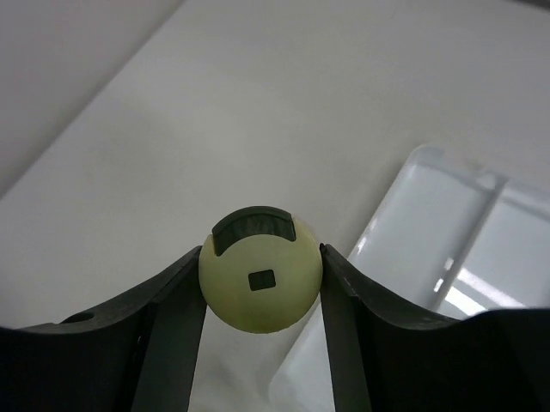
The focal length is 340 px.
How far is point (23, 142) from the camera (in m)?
0.456
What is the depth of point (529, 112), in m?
0.336
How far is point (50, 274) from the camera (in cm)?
40.3
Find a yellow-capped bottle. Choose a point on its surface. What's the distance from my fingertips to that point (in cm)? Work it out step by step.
Where the fingertips would meet: pixel (264, 252), depth: about 14.9 cm
Yellow-capped bottle: pixel (261, 296), depth: about 11.8 cm
Forward = object depth - fingertip depth = 11.8 - 14.9 = -3.1 cm
Right of the fingertips: about 0.0 cm
Down from the fingertips: about 1.1 cm
Total distance = sqrt(forward^2 + right^2 + down^2) = sqrt((-3.1)^2 + 0.0^2 + 1.1^2) = 3.3 cm
